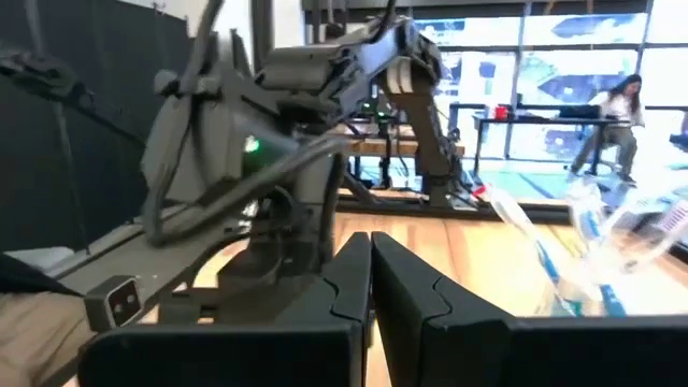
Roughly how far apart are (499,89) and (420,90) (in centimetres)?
445.2

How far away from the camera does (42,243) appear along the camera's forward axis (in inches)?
82.46

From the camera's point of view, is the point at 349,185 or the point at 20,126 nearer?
the point at 349,185

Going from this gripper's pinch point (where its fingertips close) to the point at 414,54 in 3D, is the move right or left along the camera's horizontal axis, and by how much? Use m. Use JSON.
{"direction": "right", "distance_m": 0.076}

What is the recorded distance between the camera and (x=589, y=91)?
13.819 feet

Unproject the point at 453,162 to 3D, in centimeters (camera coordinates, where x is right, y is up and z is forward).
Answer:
(21.6, 5.3, 68.0)

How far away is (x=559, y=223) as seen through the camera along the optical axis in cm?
68.1

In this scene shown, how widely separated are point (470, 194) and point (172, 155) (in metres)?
0.662

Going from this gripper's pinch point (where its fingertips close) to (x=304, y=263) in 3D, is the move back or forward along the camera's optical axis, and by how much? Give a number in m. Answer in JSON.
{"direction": "forward", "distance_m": 0.098}

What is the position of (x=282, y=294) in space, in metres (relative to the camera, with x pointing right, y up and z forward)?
(-0.032, -0.056, 0.189)

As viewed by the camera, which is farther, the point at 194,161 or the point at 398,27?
the point at 398,27

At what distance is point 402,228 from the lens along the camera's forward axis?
67.1 centimetres

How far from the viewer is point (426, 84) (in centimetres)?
46.1

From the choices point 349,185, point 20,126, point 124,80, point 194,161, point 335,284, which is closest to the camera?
point 335,284

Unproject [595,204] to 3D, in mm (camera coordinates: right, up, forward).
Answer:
(206, -12, 282)

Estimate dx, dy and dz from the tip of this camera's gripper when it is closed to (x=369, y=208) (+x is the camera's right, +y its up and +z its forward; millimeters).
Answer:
(47, -19, 637)

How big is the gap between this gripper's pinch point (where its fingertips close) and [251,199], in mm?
100

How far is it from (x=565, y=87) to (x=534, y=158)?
0.972 meters

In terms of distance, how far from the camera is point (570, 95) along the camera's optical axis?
4.259 metres

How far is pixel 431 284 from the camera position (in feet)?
0.235

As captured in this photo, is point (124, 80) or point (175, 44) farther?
point (175, 44)

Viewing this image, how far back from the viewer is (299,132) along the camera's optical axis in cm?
23.3

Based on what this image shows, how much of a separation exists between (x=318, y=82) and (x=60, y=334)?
38.3 cm

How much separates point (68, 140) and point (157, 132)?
2673 millimetres

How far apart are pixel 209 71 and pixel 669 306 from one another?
56.4 centimetres

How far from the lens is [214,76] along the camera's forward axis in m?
0.183

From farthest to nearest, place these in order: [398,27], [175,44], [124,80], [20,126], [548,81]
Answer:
[548,81] → [175,44] → [124,80] → [20,126] → [398,27]
